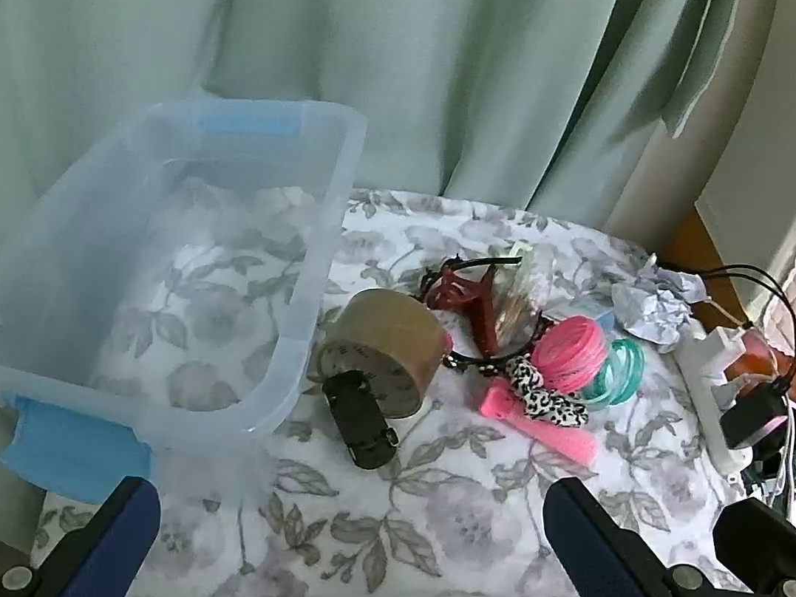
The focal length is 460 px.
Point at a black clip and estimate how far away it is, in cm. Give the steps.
Location: (358, 425)
Edge pixels: (338, 374), (383, 464)
Span in pixels = sqrt((383 - 338)^2 + (464 - 374)^2) = 101 px
True span: about 7.4 cm
Depth = focal length * true span / span in pixels = 460 * 7.4 / 101 = 33.7 cm
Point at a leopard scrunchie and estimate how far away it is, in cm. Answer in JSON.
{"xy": [542, 400], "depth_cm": 31.3}
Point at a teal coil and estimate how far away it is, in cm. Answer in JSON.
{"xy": [620, 371], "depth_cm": 33.5}
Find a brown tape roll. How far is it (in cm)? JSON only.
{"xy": [390, 352], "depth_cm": 29.7}
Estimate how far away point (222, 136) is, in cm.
36.2
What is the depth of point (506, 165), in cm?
46.4
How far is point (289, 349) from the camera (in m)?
0.188
